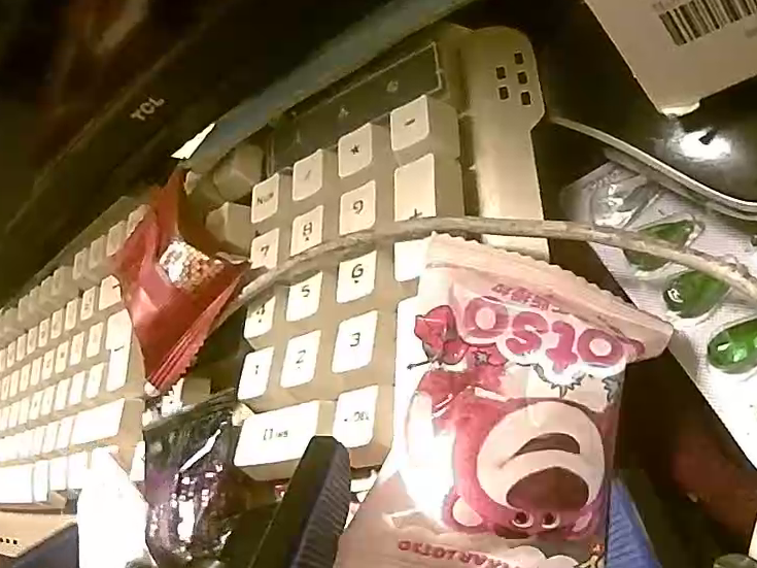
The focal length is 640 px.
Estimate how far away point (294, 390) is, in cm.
15.6
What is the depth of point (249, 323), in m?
0.178
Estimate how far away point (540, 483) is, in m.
0.104
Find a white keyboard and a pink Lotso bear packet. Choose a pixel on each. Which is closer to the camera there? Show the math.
White keyboard: at (450, 153), depth ≈ 15.8 cm
Pink Lotso bear packet: at (485, 515), depth ≈ 10.3 cm
Depths: 10.3 < 15.8
Closer to the camera: pink Lotso bear packet
